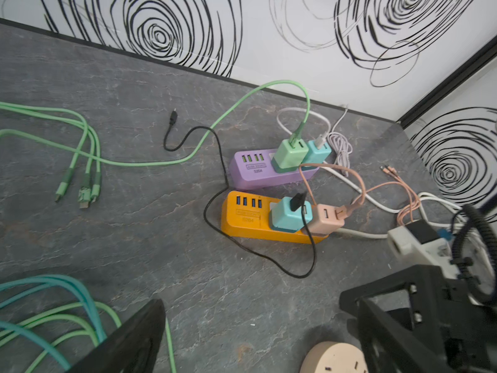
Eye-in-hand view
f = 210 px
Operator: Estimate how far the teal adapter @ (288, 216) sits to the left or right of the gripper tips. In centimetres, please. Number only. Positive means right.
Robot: 3.5
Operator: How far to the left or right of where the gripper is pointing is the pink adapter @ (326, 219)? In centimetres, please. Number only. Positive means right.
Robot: 8.5
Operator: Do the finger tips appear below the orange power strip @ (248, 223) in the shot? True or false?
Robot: true
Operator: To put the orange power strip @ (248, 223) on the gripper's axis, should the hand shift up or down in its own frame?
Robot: down
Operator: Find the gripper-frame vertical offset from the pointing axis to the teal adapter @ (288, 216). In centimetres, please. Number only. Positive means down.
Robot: 4.9
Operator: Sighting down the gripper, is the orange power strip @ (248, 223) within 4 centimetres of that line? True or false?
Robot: false
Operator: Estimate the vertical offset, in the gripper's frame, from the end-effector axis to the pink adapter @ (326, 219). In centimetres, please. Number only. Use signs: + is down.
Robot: 6.2
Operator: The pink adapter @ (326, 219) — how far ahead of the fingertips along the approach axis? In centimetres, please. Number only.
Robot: 15.7
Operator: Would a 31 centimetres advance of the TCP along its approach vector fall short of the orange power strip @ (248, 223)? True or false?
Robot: false
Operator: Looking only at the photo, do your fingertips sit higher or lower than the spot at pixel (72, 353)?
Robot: higher
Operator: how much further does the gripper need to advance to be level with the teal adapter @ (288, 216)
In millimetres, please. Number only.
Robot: 144
